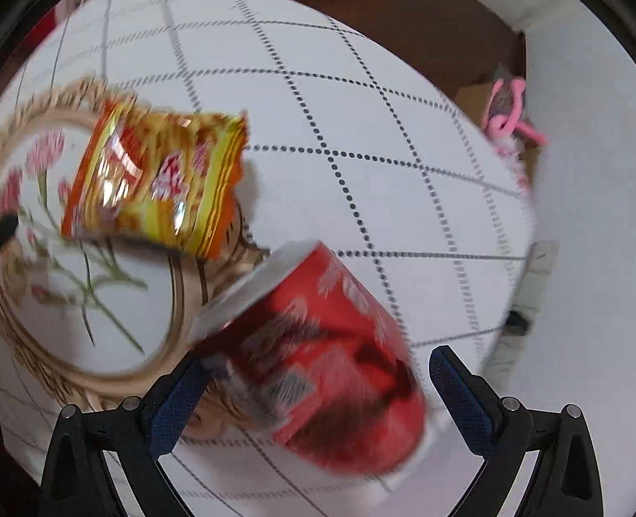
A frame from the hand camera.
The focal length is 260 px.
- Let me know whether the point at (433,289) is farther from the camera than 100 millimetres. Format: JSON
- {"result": true}
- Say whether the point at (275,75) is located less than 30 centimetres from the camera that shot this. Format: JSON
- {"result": true}
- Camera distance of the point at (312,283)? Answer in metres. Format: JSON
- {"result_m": 0.097}
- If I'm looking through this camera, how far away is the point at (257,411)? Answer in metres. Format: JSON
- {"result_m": 0.084}
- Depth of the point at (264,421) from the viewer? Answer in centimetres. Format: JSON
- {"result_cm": 8.5}
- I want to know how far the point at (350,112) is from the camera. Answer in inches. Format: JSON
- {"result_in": 6.0}
